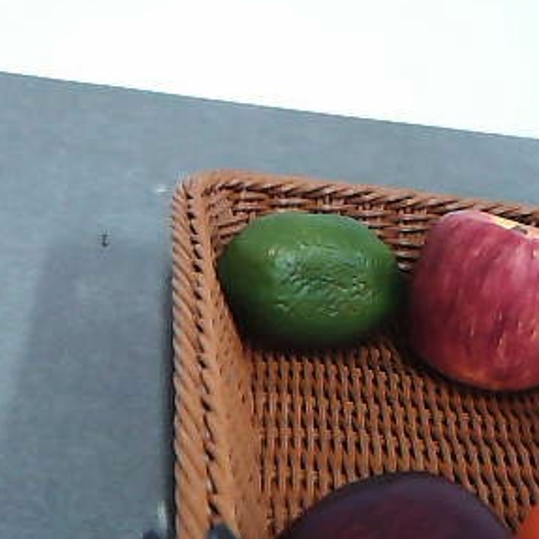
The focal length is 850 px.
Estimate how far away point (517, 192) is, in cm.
63.0
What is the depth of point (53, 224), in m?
0.48
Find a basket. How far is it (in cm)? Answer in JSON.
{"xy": [275, 425], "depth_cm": 32.7}
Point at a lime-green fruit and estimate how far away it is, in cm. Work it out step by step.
Location: (312, 282)
Endpoints: (309, 215), (309, 346)
Size in the image = 346 - 215 = 131 px
Physical size: about 5.5 cm
Distance = focal length * physical size / size in the image = 850 * 5.5 / 131 = 35.7 cm
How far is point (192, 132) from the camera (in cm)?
65.0
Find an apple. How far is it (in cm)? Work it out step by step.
Location: (500, 288)
Endpoints: (478, 385), (517, 225)
Size in the image = sqrt((517 - 478)^2 + (385 - 225)^2) = 165 px
Physical size: about 6.5 cm
Distance = focal length * physical size / size in the image = 850 * 6.5 / 165 = 33.5 cm
